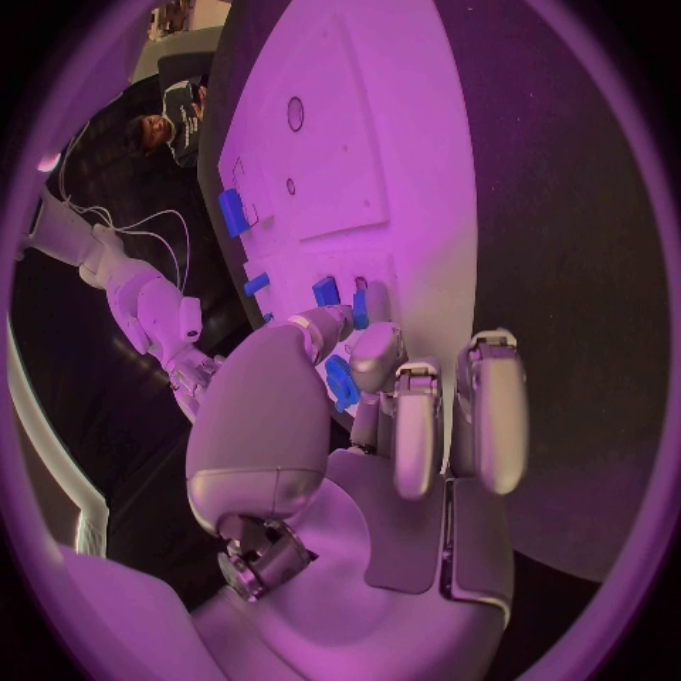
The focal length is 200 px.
The real-world distance between the point at (334,152) and the point at (239,229) is approximately 21.2 cm.
The camera sees the point at (239,229) at a depth of 24.6 cm.
Taking depth into account, the point at (388,129) and the point at (292,247) are 14.8 cm apart.
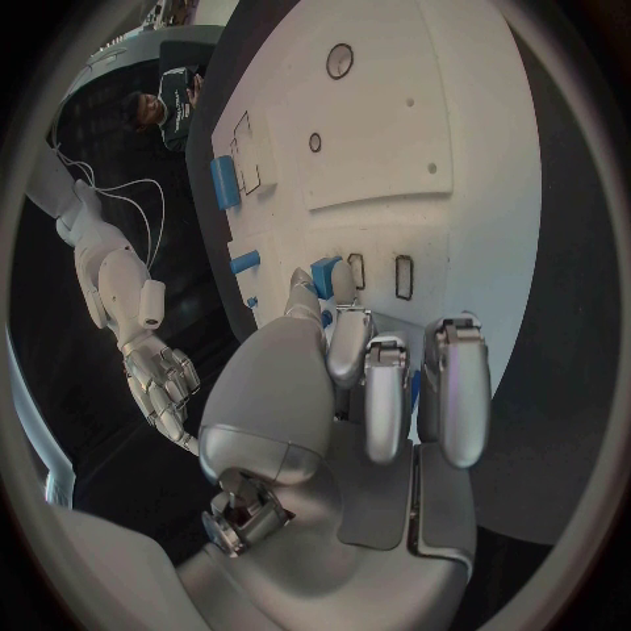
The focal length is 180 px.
The real-world distance between the point at (325,140) and the point at (416,354) is approximately 14.8 cm.
The camera sees the point at (416,354) at a depth of 12.8 cm.
Taking depth into account, the point at (193,247) and the point at (239,189) are 87.0 cm apart.
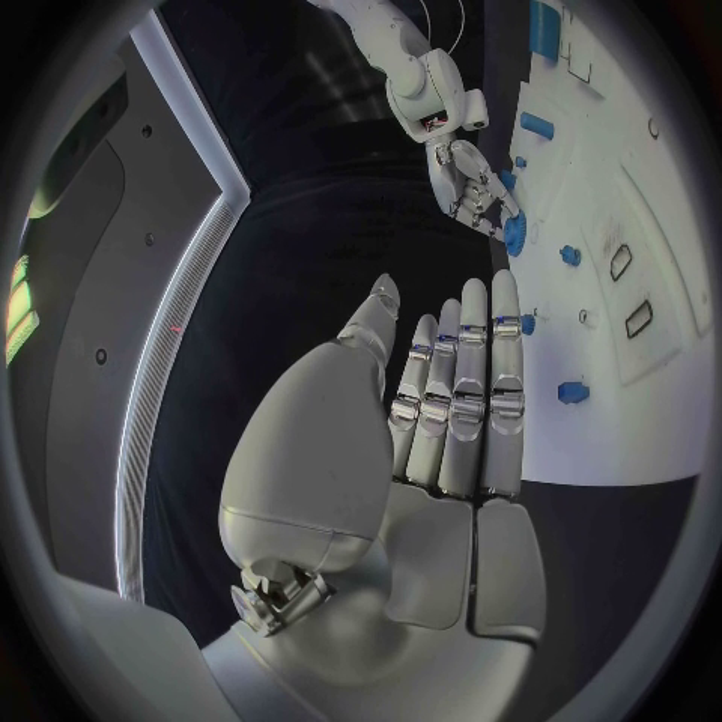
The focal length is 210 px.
The real-world distance between the point at (393,199) and the point at (361,160) is approximately 39.7 cm.
The camera sees the point at (540,427) at a depth of 19.8 cm.
Taking depth into account, the point at (540,427) and the point at (327,233) are 90.1 cm apart.
